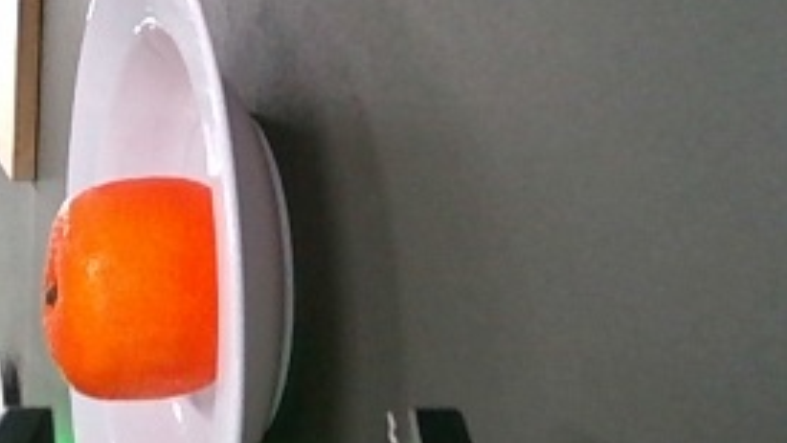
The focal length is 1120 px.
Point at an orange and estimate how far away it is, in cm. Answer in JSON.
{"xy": [133, 289], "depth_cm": 30.4}
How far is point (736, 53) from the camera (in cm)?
16.1
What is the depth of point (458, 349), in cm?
23.2
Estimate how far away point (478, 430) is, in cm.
22.4
